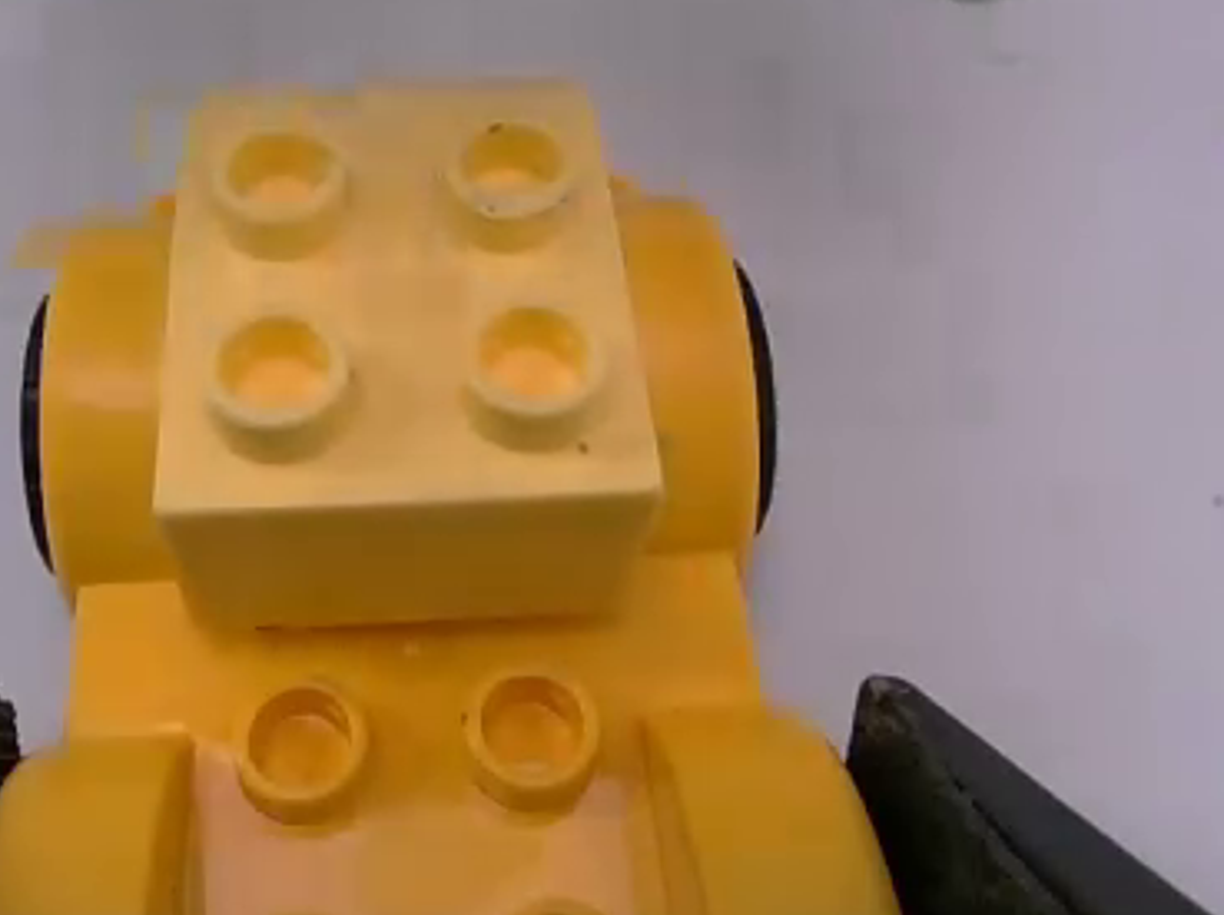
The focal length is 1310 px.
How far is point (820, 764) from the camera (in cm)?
8.4
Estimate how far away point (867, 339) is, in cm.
14.0
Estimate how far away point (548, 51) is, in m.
0.170
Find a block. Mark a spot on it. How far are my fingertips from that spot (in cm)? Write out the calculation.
Where the fingertips would meet: pixel (428, 760), depth ≈ 9.5 cm
Block: pixel (403, 402), depth ≈ 8.9 cm
Ahead = object depth - fingertip depth = 8.9 - 9.5 = -0.6 cm
Right of the fingertips ≈ -0.2 cm
Down from the fingertips ≈ -2.7 cm
Distance = √(ahead² + right² + down²) = √((-0.6)² + (-0.2)² + (-2.7)²) = 2.8 cm
